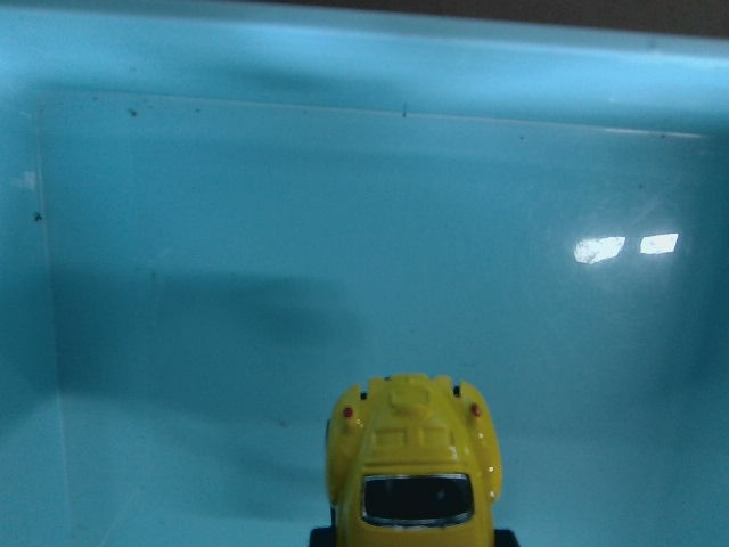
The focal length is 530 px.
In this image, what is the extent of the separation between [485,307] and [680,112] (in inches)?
3.75

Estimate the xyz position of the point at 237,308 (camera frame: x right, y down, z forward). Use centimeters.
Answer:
(-5.1, 1.5, 21.0)

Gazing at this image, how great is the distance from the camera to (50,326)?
209 millimetres

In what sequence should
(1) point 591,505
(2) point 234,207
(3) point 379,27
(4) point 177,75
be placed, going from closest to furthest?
1. (3) point 379,27
2. (4) point 177,75
3. (2) point 234,207
4. (1) point 591,505

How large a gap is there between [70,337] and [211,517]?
0.098 m

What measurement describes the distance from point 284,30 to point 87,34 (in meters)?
0.050

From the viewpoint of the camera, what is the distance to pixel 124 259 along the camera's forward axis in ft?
0.672

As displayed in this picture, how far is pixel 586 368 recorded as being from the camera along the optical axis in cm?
21.8

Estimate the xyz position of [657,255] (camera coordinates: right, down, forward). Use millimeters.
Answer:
(115, -6, 207)

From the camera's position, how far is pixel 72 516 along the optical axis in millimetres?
231

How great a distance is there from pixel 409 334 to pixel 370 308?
0.063 ft

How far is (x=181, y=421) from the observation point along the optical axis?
0.725ft

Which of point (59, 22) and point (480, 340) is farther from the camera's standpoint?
point (480, 340)

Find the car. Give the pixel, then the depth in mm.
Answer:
(412, 463), 121 mm

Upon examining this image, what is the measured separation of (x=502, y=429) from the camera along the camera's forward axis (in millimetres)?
223

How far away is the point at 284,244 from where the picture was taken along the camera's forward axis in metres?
0.204

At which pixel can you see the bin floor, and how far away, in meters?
(228, 228), 0.203 meters

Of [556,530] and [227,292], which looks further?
[556,530]

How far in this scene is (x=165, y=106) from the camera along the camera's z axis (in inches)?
7.55
